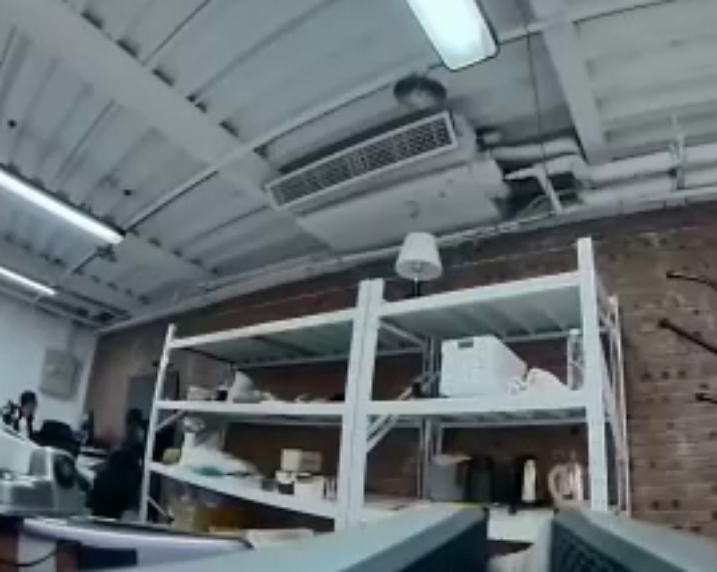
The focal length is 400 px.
Operator: Please report the distance between the lens and the spot at pixel x=675, y=36. A rough figure will do.
Robot: 1.2 m.
Operator: From where this photo was taken, how far away is the spot at pixel x=440, y=495? A rough figure will do.
Robot: 1.6 m.
Operator: Which of the spot at pixel x=563, y=346 and the spot at pixel x=191, y=233 is at the front, depth-wise?
Robot: The spot at pixel x=563, y=346.
Operator: How far from the camera would you say the spot at pixel x=597, y=126 is? A rough figure will do.
Robot: 1.7 m.
Operator: What's the range from the camera to the spot at pixel x=560, y=346? A rough figure will do.
Robot: 1.7 m.
